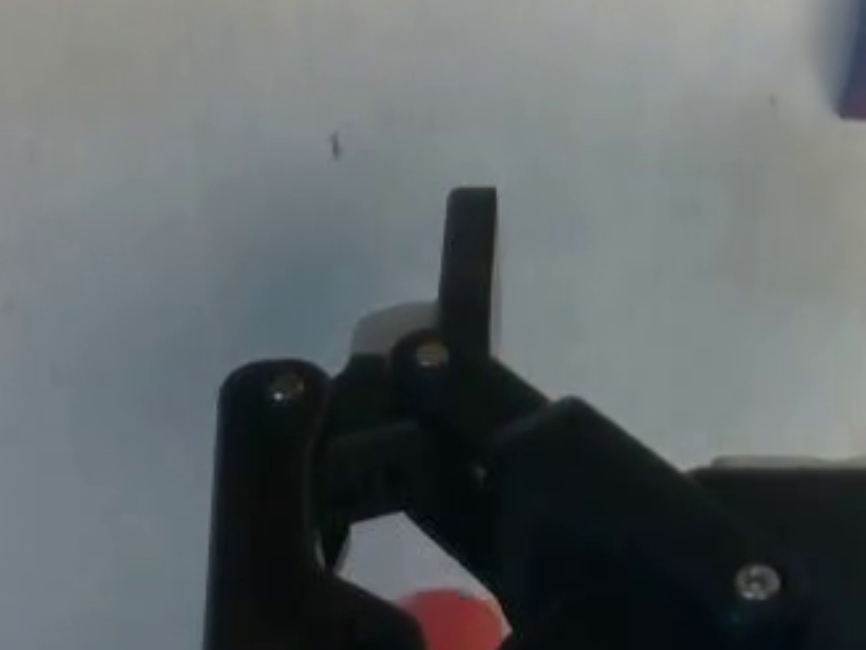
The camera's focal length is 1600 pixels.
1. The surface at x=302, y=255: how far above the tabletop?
Its height is 0 mm.
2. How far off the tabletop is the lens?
The camera is at 284 mm.
